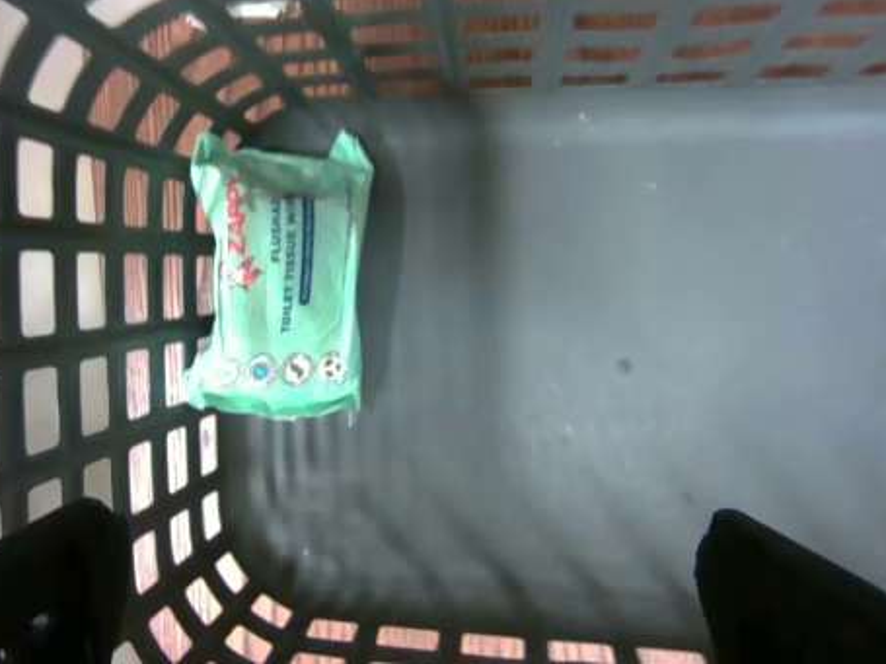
What's the left-right separation from the fingertips to the teal packet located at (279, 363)?
1) 5 centimeters to the left
2) 5 centimeters to the right
1
How far must the jaws travel forward to reach the level of the basket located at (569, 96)?
1) 12 centimeters
2) 5 centimeters
3) 8 centimeters
4) 20 centimeters
4
vertical offset of the basket from the tool axis in the gripper's own frame?
1) 4 centimeters up
2) 4 centimeters down
1
Tell me whether the basket is left or right of the end effector.
1) right
2) left
1
